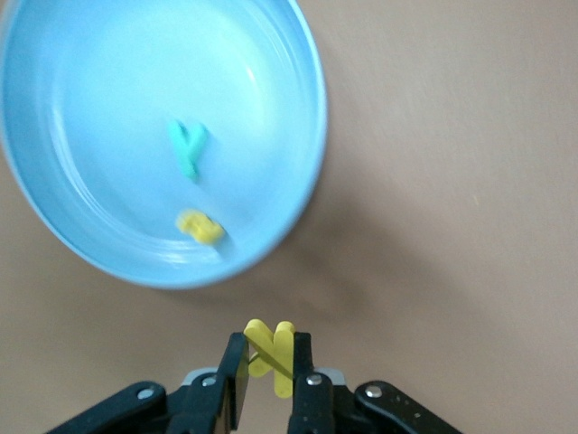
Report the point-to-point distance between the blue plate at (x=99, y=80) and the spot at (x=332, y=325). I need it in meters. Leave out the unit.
0.212

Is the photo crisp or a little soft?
A little soft

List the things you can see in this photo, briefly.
Blue plate, teal Y-shaped piece, small yellow piece, yellow X-shaped piece, black gripper, beige surface

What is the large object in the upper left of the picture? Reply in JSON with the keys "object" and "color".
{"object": "plate", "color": "blue"}

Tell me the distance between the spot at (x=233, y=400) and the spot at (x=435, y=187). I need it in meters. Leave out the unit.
0.150

